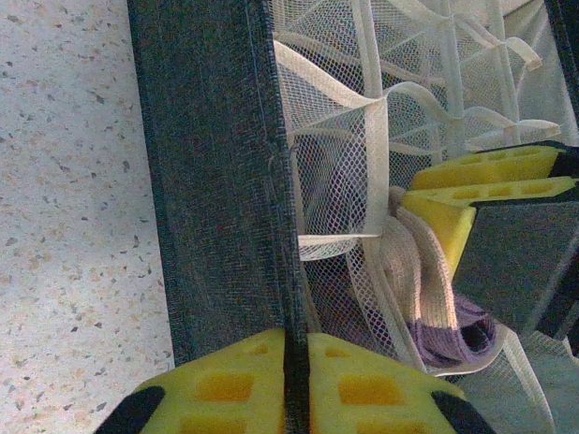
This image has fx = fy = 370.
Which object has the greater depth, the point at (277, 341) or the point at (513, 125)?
Out of the point at (277, 341) and the point at (513, 125), the one further from the camera is the point at (513, 125).
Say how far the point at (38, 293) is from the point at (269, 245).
Taking depth into account, the point at (38, 293) and the point at (269, 245) are 0.100 meters apart.
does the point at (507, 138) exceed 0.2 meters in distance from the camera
yes
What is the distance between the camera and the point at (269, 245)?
Along the camera's viewing axis, the point at (269, 245) is 0.097 meters out.
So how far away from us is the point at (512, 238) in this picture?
Along the camera's viewing axis, the point at (512, 238) is 0.128 meters out.
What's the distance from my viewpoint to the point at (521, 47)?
The z-distance from the camera to the point at (521, 47) is 0.282 meters.
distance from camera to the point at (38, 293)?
The point at (38, 293) has a depth from the camera of 0.136 meters.
